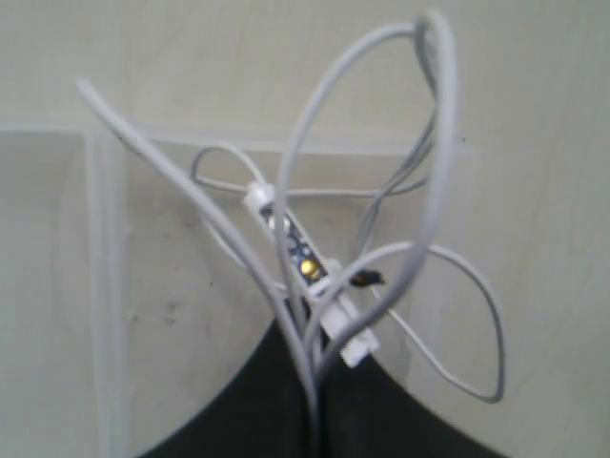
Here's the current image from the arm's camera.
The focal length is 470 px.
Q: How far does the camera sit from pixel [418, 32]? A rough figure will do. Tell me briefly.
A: I'd estimate 13 centimetres.
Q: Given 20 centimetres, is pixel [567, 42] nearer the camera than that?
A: Yes
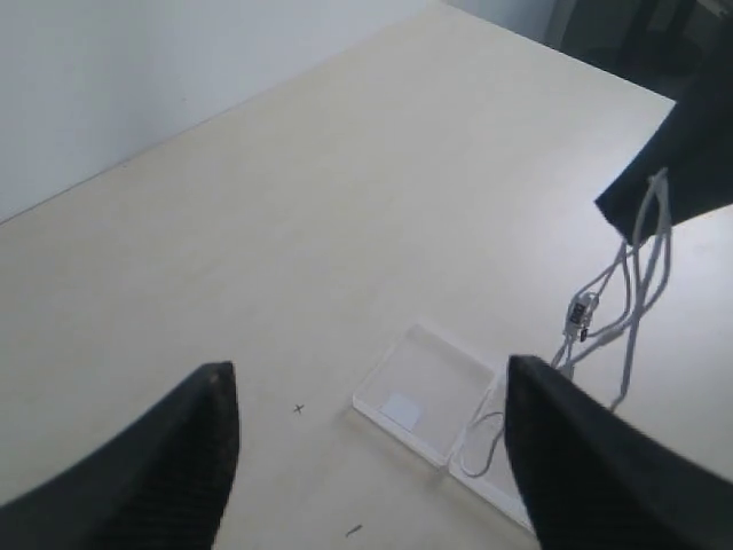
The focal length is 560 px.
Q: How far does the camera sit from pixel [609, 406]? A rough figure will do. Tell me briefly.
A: I'd estimate 50 centimetres.
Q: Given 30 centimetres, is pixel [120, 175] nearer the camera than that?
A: No
